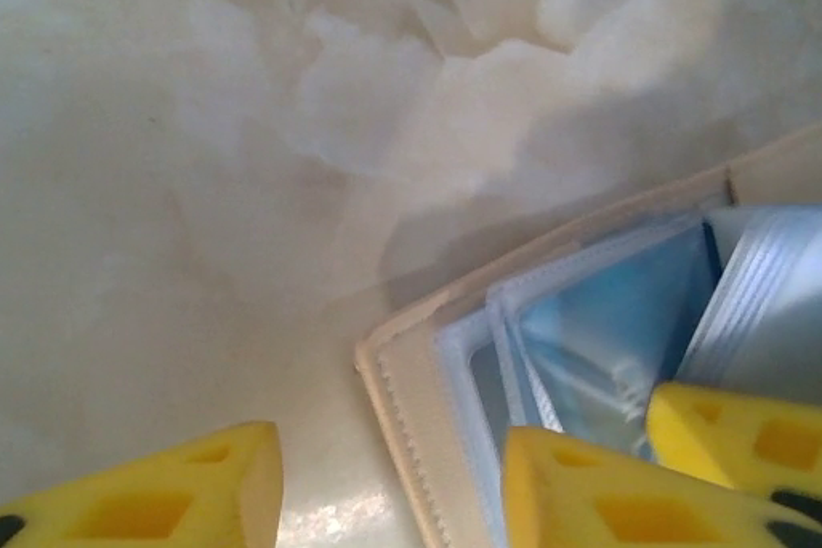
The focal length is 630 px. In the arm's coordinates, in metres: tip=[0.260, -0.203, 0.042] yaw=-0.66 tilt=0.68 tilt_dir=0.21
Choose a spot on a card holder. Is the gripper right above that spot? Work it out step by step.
Card holder: at (412, 398)
Going straight down, the gripper lands at: (320, 412)
Error right in the picture: about 0.020 m
Error up in the picture: about 0.000 m
Picture right, in the arm's axes = (cos(yaw), sin(yaw)) = (cos(-0.66), sin(-0.66)) = (0.790, -0.613)
Picture up, in the arm's axes = (-sin(yaw), cos(yaw)) = (0.613, 0.790)
Move = error right * picture right + error up * picture up = 0.020 * (0.790, -0.613) + 0.000 * (0.613, 0.790) = (0.016, -0.012) m
New position = tip + move = (0.260, -0.203) + (0.016, -0.012) = (0.276, -0.215) m
Distance to move = sqrt(0.016^2 + (-0.012)^2) = 0.02000 m
Lined up (within 0.02 m)? 0.02000 >= 0.02, so no
